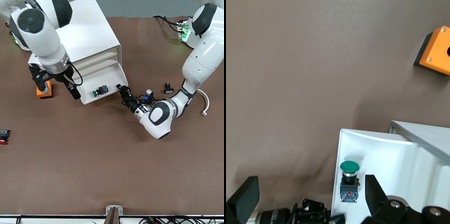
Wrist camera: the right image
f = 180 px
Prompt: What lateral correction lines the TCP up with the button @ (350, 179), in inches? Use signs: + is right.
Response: 2.6

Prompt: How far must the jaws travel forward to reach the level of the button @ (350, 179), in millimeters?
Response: 185

